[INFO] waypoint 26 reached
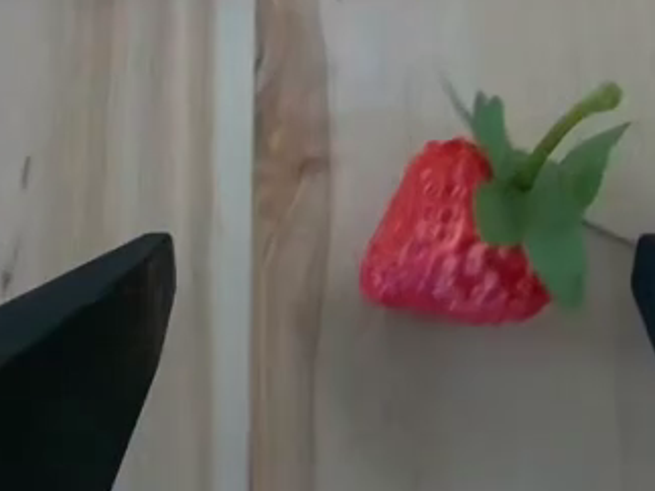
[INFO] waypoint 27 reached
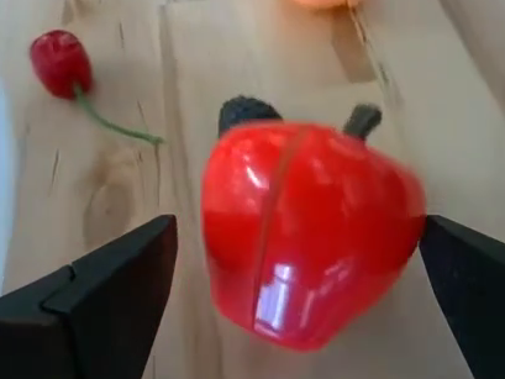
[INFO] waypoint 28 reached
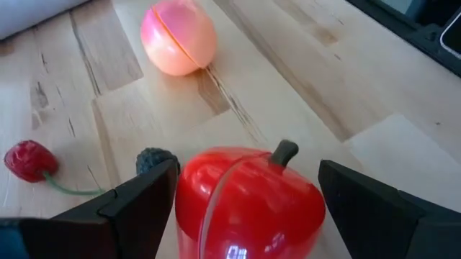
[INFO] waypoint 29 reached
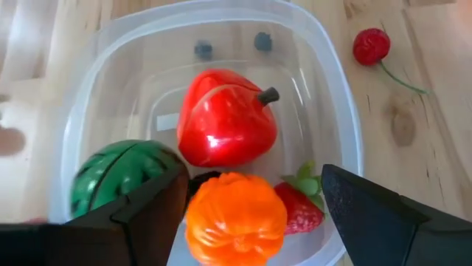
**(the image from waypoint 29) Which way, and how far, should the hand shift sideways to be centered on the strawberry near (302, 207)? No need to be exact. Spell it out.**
right by one inch

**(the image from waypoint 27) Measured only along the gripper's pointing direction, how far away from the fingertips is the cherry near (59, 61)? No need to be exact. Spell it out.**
two inches

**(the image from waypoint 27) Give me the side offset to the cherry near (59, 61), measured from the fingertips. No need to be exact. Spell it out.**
left by four inches

